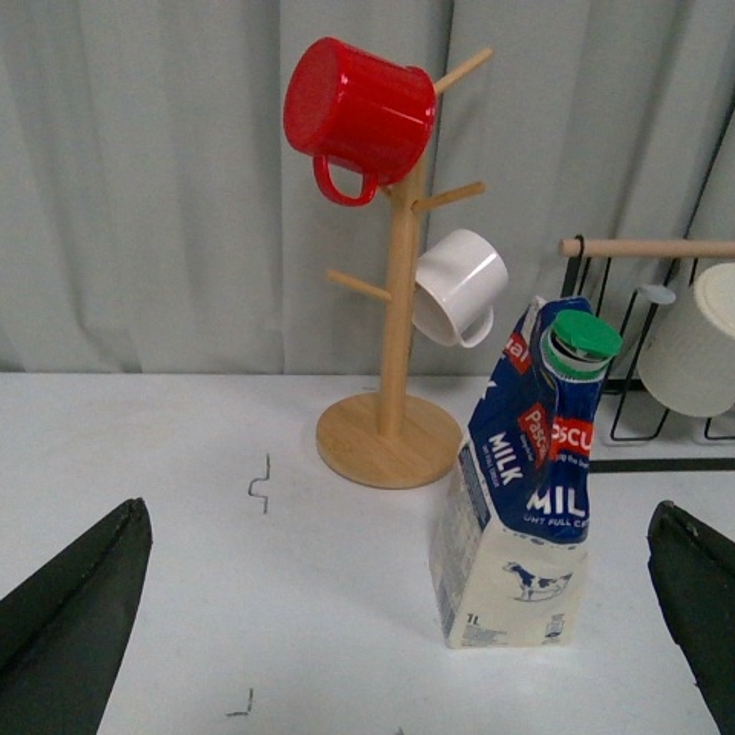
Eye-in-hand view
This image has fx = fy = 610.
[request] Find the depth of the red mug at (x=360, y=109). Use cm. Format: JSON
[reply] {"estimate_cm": 34.7}
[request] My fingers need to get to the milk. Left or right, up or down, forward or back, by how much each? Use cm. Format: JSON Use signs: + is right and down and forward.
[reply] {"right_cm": 8.3, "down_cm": 13.5, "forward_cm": 14.4}
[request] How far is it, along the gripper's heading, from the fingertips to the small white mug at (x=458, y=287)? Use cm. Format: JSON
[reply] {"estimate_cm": 35.4}
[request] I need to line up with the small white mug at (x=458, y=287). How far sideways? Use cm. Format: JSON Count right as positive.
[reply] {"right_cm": 8.7}
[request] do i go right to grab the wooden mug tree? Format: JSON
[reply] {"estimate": true}
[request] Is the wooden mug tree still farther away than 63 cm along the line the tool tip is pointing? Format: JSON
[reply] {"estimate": false}
